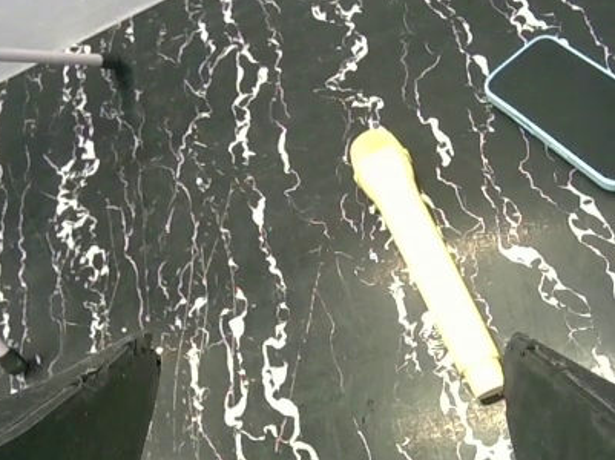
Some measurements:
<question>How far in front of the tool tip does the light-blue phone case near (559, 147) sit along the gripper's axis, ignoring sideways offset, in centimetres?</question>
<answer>Approx. 29.6 centimetres</answer>
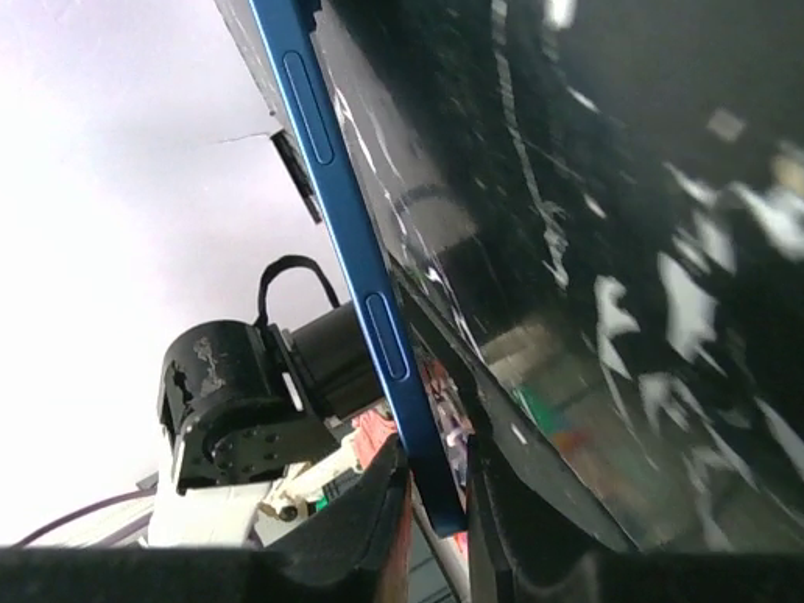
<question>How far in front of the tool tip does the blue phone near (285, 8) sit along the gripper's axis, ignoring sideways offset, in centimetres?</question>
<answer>Approx. 2.6 centimetres</answer>
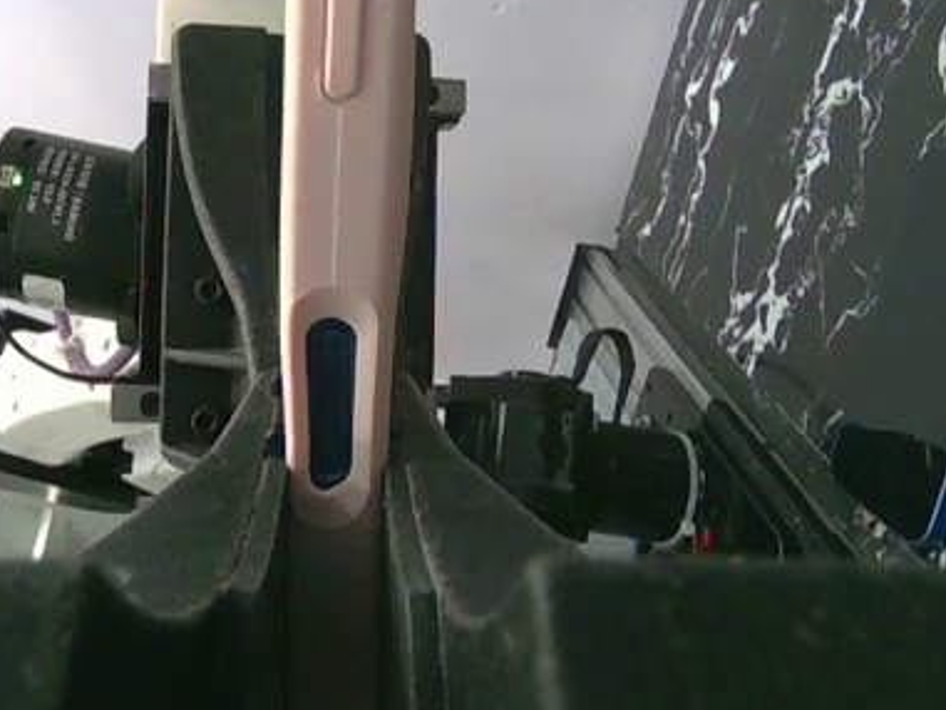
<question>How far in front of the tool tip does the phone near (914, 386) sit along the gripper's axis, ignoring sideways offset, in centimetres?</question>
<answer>Approx. 12.7 centimetres</answer>
